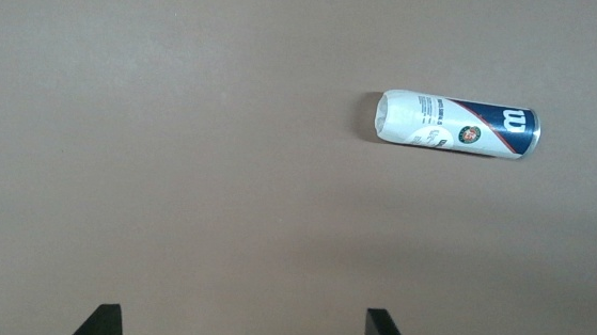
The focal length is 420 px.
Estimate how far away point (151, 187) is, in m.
0.651
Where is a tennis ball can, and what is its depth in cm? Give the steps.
Pixel: (456, 126)
Edge pixels: (376, 114), (539, 135)
Apparent size = sqrt((539 - 376)^2 + (135 - 114)^2) = 164 px
True size: about 22.5 cm
Depth = focal length * true size / apparent size = 420 * 22.5 / 164 = 57.6 cm
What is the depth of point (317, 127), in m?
0.639
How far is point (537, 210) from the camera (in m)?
0.661
